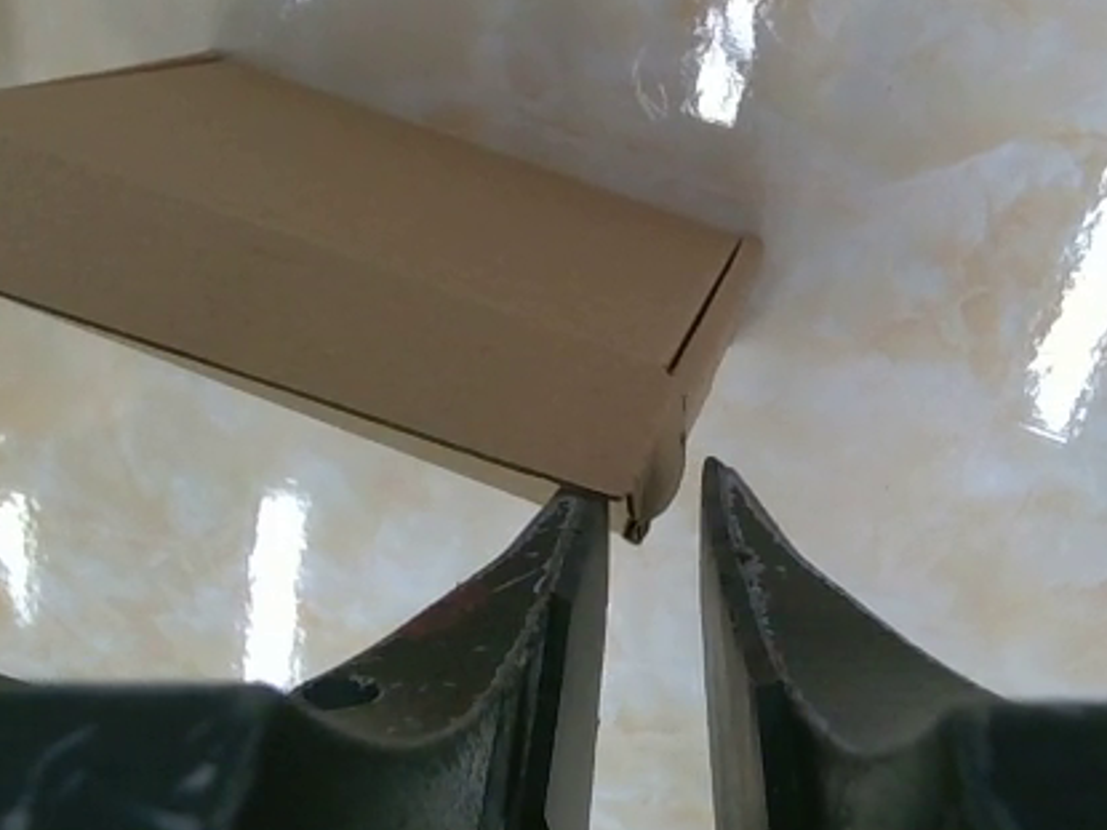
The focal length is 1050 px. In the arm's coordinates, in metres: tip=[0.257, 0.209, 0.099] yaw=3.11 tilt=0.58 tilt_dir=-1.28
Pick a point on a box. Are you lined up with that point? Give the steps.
Box: at (481, 310)
Where the gripper would land: (654, 487)
Offset right in the picture ≈ -0.028 m
Offset up in the picture ≈ 0.022 m
Picture right, in the arm's axes = (cos(yaw), sin(yaw)) = (cos(3.11), sin(3.11)) = (-1.000, 0.032)
Picture up, in the arm's axes = (-sin(yaw), cos(yaw)) = (-0.032, -1.000)
Move = offset right × picture right + offset up × picture up = -0.028 × (-1.000, 0.032) + 0.022 × (-0.032, -1.000) = (0.027, -0.023) m
Goal = tip + move = (0.257, 0.209) + (0.027, -0.023) = (0.284, 0.186) m
Distance to move = √(0.027² + (-0.023)²) = 0.035 m
Lined up (within 0.02 m)? 0.035 ≥ 0.02, so no
